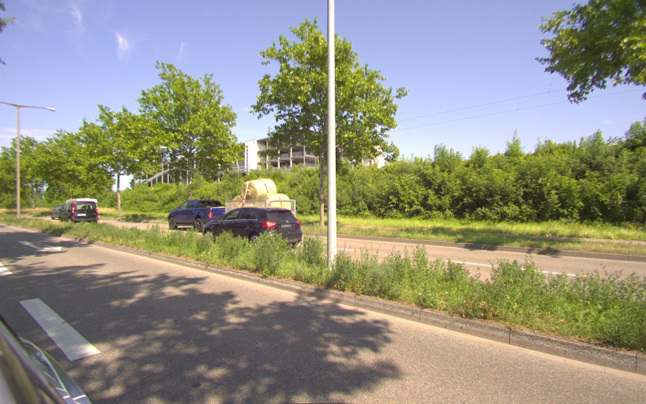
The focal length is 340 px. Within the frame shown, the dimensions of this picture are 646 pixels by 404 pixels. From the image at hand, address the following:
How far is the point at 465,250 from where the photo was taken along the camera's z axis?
35.7 feet

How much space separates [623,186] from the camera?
59.4 feet

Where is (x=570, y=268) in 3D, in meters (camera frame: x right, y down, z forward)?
(5.77, 1.50, 7.67)

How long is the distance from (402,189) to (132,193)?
2736 inches

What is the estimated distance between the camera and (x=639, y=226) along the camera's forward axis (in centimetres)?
1525

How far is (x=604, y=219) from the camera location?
729 inches

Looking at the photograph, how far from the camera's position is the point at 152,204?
61716 mm

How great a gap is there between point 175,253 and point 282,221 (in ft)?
9.79

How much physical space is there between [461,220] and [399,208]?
4.77 metres

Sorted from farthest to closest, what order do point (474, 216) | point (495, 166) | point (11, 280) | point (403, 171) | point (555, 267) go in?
point (403, 171), point (495, 166), point (474, 216), point (555, 267), point (11, 280)

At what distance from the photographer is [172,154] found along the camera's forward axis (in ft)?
99.8

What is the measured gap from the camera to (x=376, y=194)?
97.3 feet

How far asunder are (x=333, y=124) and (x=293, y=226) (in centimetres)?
400

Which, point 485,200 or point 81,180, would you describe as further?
point 81,180

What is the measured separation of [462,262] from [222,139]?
2165cm

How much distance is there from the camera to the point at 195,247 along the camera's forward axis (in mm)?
9323

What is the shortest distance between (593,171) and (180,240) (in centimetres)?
2503

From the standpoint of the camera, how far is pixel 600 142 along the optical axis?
21.7m

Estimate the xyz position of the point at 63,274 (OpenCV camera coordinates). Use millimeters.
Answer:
(-5438, 1541, 7177)

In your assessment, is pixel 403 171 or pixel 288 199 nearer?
pixel 288 199

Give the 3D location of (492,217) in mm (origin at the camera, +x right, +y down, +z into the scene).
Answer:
(11551, 1097, 22196)

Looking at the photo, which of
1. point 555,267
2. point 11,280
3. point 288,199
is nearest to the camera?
point 11,280

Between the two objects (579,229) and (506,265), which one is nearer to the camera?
(506,265)
